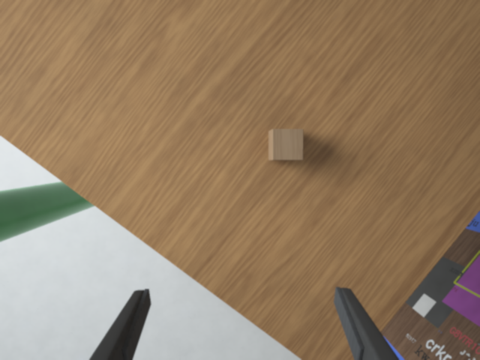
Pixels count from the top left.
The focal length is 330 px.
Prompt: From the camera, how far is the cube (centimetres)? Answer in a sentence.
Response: The range from the camera to the cube is 34.2 centimeters.

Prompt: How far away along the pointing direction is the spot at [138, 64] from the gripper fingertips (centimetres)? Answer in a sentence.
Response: The spot at [138, 64] lies ahead of the gripper tips, along the gripper axis, by 28.5 centimeters.

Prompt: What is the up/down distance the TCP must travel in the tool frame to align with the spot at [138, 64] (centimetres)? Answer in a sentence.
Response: The vertical component of the spot at [138, 64]'s offset from the gripper axis, in the wrist image, is 6.1 centimeters up.

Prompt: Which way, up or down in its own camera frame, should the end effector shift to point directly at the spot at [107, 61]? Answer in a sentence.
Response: To be aimed dead at the spot at [107, 61], I should move in my camera view up.

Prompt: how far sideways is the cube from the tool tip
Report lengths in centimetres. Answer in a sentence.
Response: Seen from the wrist camera, the cube is offset from the fingertips by 4.6 centimeters to the right.

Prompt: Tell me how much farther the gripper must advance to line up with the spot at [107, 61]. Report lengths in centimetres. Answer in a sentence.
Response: Projected onto the approach axis, the distance from the fingertips to the spot at [107, 61] comes to 28.5 centimeters.

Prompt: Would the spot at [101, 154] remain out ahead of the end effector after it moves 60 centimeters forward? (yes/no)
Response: No

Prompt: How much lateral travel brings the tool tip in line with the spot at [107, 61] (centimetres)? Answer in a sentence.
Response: The left/right displacement of the spot at [107, 61] relative to the tool tip is 14.4 centimeters to the left.

